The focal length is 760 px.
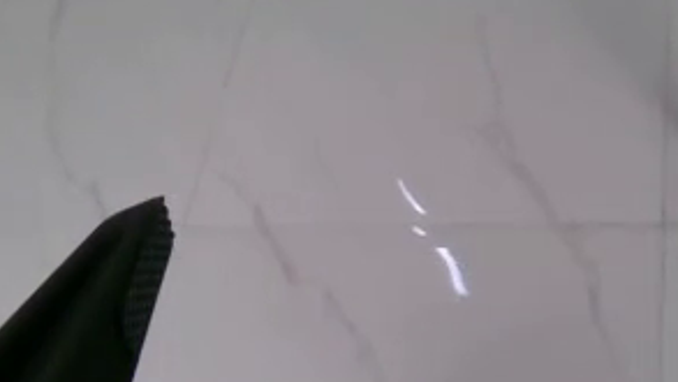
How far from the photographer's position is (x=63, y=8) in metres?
1.771

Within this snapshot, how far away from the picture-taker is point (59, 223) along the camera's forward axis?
1466mm

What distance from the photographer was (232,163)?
1368mm

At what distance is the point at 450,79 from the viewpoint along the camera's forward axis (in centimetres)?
127.0

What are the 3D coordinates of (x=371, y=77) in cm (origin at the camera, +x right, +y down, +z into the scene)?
(6.1, -19.7, 133.9)

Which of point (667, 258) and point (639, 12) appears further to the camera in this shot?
point (639, 12)

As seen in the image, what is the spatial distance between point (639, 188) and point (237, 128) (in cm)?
71.4

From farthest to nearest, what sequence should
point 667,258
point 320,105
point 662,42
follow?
point 320,105 → point 662,42 → point 667,258

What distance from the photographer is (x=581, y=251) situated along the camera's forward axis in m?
1.044

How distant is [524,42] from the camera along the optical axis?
1248mm

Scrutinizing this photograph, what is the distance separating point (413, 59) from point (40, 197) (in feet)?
2.538

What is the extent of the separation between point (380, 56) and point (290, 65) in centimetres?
17.8

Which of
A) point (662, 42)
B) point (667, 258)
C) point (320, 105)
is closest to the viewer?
point (667, 258)

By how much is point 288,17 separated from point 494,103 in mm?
477

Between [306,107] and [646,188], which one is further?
[306,107]

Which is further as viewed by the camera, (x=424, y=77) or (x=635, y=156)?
(x=424, y=77)

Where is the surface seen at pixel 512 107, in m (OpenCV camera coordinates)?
(0.281, -0.133, 1.200)

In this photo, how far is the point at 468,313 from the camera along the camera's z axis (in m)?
1.069

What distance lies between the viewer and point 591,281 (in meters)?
1.020

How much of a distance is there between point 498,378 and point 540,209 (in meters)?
0.260

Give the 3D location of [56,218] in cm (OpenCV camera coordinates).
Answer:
(-52.8, 5.5, 147.0)

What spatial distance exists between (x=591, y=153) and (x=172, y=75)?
0.837m

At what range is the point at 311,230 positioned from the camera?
1.238m
